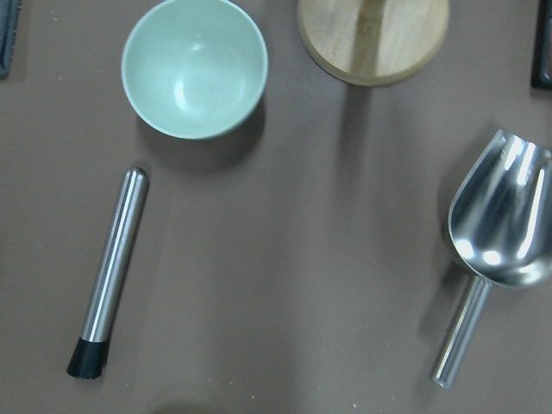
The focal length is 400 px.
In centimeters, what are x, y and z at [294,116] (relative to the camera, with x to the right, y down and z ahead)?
(1.8, -9.1, 40.6)

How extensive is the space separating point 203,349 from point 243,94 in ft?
0.845

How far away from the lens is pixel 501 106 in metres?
0.391

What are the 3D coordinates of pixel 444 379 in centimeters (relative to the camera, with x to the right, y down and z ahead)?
(13.5, 14.1, 32.1)

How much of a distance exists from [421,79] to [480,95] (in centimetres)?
6.0

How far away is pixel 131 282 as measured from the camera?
406mm

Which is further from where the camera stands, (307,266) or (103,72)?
(103,72)

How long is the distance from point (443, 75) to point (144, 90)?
0.294 metres

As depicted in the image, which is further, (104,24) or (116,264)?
(104,24)

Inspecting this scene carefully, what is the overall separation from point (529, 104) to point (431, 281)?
0.198 metres

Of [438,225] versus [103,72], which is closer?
[438,225]

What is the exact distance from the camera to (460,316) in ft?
1.090

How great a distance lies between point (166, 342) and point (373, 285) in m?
0.212

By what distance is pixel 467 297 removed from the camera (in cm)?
33.6

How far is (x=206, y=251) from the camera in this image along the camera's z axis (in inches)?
15.83

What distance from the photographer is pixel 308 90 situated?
407mm

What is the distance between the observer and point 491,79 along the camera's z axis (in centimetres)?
39.3

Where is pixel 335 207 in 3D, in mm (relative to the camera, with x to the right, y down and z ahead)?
(58, 2, 396)

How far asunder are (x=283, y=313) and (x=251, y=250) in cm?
6.9

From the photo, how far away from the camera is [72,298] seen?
16.12 inches

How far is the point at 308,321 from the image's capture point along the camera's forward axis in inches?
15.30
